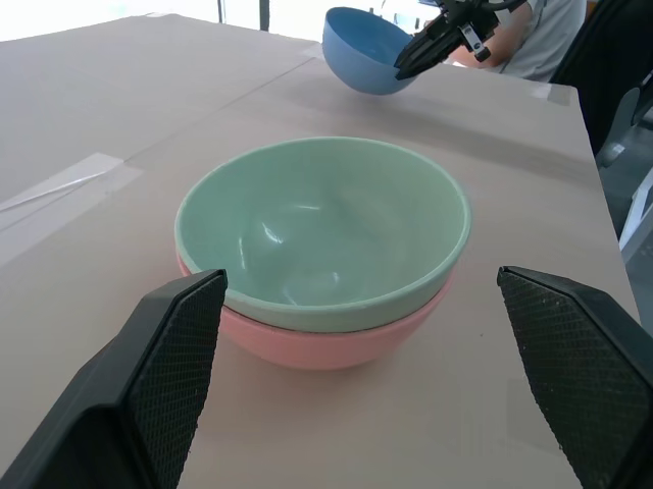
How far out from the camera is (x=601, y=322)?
0.067m

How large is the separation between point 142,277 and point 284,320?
14.2cm

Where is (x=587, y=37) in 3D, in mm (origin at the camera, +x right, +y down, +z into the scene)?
(571, -462, 870)

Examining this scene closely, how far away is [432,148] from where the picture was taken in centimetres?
42.9

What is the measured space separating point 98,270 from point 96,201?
3.33 inches

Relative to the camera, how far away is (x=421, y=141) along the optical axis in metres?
0.439

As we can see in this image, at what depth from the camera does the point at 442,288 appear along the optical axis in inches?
7.16

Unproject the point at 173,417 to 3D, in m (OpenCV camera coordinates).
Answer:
(-0.026, 0.030, 0.069)

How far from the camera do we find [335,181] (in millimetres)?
259

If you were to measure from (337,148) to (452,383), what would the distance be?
0.500 feet

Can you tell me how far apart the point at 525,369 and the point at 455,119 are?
45.8 centimetres

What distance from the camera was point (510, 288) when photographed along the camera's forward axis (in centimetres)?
9.8

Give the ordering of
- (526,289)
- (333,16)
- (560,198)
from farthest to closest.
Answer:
(333,16), (560,198), (526,289)

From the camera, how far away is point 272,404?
0.191 m

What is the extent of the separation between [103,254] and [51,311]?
52 millimetres

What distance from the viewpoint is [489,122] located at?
494 millimetres

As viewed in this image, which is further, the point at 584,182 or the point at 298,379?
the point at 584,182

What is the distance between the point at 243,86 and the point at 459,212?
436 mm

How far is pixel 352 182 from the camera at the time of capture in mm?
257

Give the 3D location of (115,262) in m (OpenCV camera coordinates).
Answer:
(-0.139, 0.011, 0.263)

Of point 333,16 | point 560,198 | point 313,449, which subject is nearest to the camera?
point 313,449

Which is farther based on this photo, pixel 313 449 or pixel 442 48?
pixel 442 48
